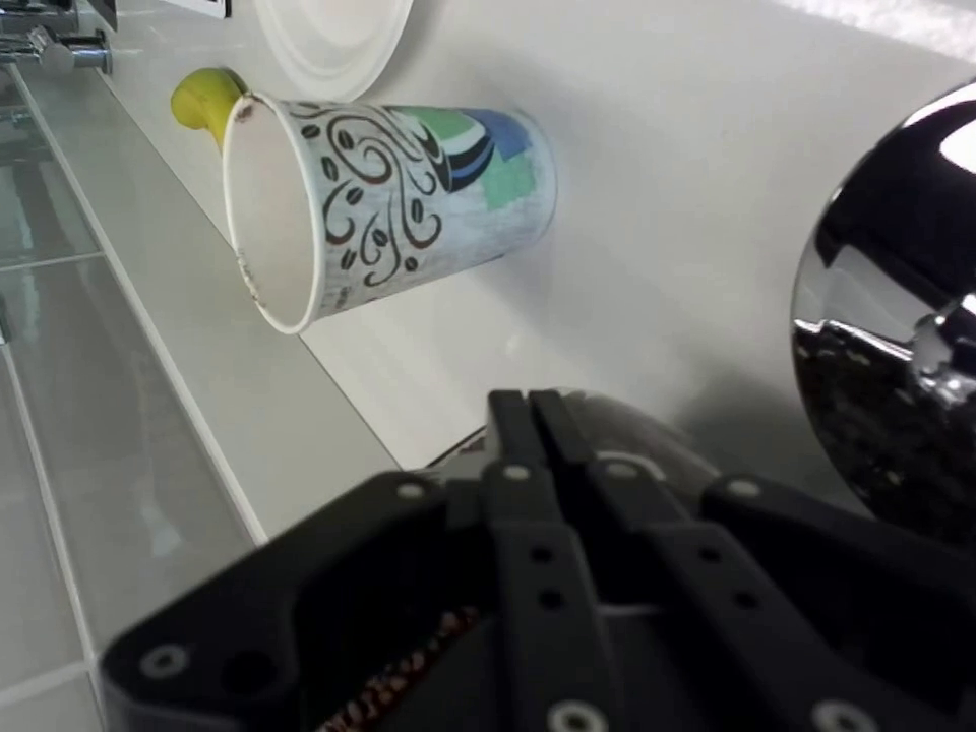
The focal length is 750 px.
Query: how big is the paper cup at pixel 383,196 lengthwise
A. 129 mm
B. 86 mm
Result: A.
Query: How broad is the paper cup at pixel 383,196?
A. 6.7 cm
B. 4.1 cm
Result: A.
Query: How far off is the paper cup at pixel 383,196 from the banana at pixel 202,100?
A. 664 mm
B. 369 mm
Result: B.
